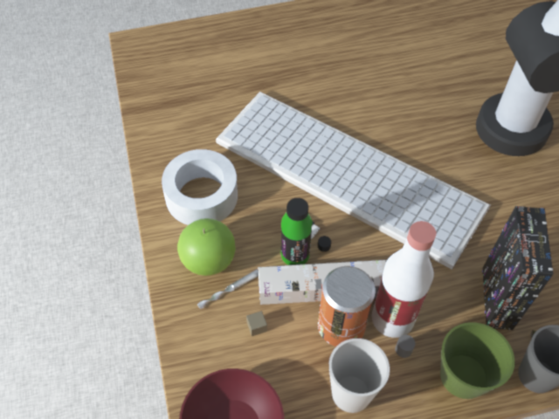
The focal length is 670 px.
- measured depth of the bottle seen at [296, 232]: 930 mm
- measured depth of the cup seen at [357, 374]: 902 mm
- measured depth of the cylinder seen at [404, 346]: 914 mm
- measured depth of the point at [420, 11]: 1324 mm
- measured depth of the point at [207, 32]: 1292 mm
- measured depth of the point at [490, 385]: 882 mm
